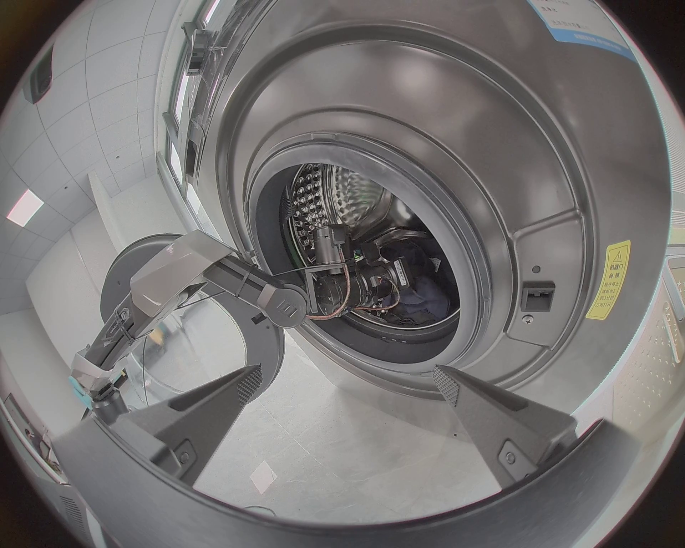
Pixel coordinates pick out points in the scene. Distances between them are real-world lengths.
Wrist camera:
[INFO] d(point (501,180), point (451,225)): 1.5 in.
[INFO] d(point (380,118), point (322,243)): 6.7 in.
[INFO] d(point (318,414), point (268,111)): 28.9 in.
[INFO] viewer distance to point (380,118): 3.4 in.
